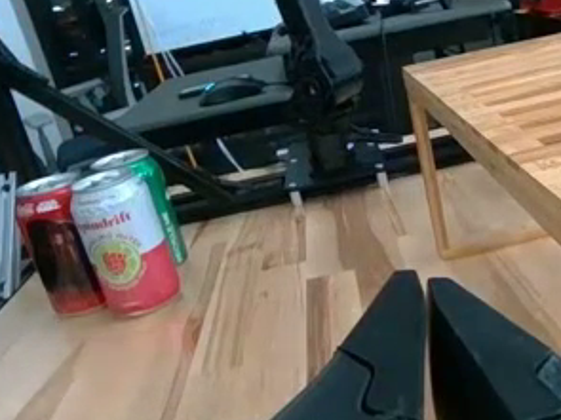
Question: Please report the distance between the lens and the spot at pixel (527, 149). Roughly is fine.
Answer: 23 centimetres

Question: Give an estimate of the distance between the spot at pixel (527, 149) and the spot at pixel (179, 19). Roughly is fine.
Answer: 344 centimetres

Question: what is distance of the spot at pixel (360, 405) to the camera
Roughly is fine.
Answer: 6 centimetres

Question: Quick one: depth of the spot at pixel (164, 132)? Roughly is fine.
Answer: 118 centimetres

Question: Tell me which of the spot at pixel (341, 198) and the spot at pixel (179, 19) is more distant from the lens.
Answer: the spot at pixel (179, 19)

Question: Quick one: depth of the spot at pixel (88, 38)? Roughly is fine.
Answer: 365 centimetres

